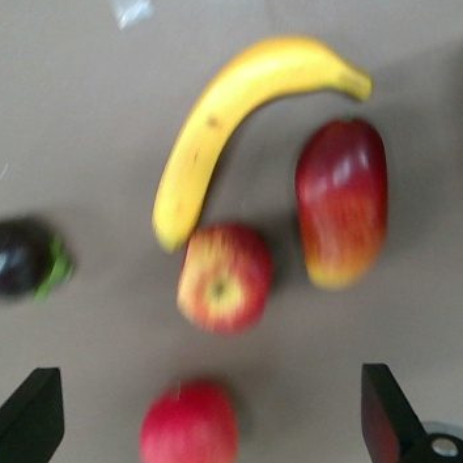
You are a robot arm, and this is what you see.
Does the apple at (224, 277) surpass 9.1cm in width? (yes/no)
no
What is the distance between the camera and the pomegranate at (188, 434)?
approx. 38cm
